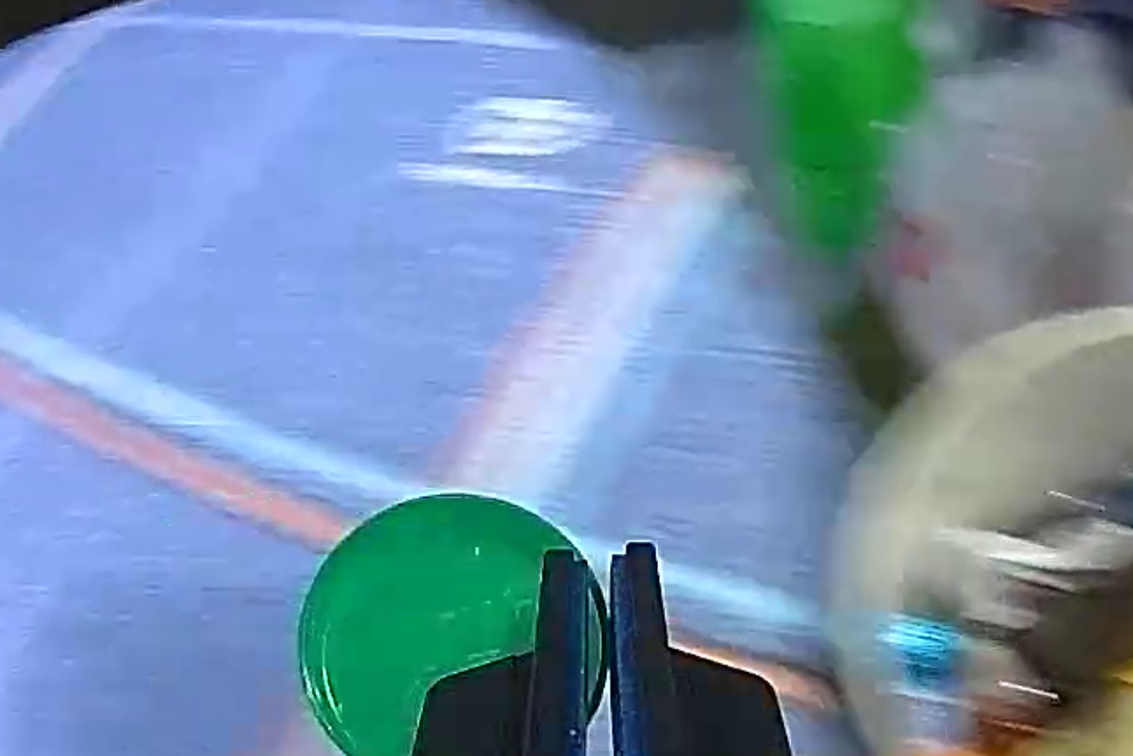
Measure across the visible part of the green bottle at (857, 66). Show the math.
Actual span ≈ 14.3 cm
Endpoints: (758, 66), (932, 66)
Span in pixels = 932 − 758 = 174 px
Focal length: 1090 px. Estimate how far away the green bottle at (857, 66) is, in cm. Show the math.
Depth = focal length × actual span / span in pixels = 1090 × 14.3 / 174 = 89.6 cm
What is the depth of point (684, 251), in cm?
25.8
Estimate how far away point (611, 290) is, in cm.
25.5
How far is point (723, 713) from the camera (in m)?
0.098
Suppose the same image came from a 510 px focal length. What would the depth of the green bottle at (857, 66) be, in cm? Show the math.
Depth = focal length × actual span / span in pixels = 510 × 14.3 / 174 = 41.9 cm
